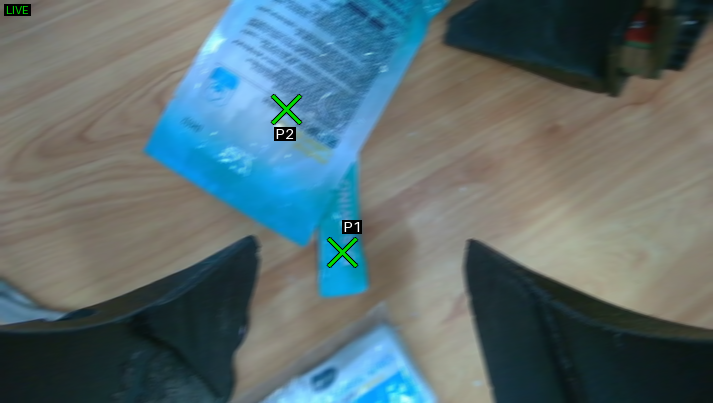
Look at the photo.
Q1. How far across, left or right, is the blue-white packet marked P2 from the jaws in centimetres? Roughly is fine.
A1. The left/right displacement of the blue-white packet marked P2 relative to the tool tip is 4 cm left.

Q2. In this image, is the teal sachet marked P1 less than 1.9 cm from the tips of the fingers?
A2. no

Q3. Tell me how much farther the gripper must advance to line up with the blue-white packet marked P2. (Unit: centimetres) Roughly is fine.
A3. The axial distance from the jaws to the blue-white packet marked P2 is 7 cm.

